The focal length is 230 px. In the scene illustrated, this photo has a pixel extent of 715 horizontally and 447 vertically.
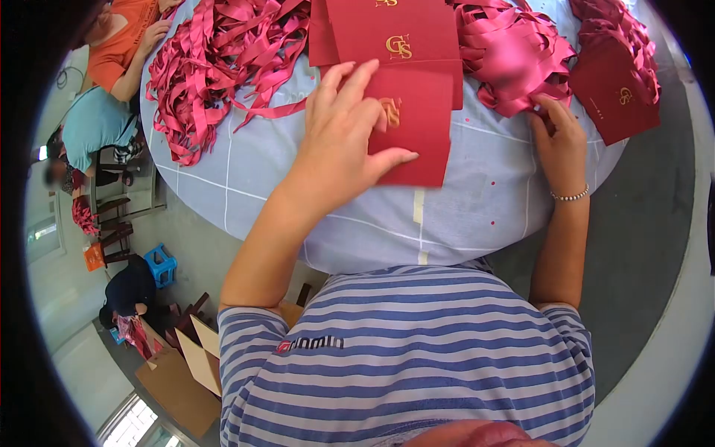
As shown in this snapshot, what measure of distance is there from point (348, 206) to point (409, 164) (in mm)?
99

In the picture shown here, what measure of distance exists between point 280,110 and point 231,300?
0.841ft

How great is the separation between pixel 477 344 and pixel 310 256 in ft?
0.793

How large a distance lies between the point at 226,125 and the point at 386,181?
27.5 cm

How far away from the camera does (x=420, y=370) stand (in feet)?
0.491

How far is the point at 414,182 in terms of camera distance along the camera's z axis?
0.258 meters

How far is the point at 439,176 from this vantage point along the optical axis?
0.849 ft

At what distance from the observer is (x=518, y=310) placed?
0.189 meters

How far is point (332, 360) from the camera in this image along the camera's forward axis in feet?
0.545

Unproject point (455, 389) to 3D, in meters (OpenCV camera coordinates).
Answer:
(0.057, 0.120, 0.128)

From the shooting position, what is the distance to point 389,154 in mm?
220

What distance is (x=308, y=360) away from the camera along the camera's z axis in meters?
0.167

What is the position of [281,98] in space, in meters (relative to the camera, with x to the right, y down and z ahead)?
(-0.135, -0.177, 0.267)

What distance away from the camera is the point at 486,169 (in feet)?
0.872

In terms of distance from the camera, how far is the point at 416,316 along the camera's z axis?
0.202 meters

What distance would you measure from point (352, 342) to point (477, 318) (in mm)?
118

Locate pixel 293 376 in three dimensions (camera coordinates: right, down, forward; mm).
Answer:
(-70, 128, 152)
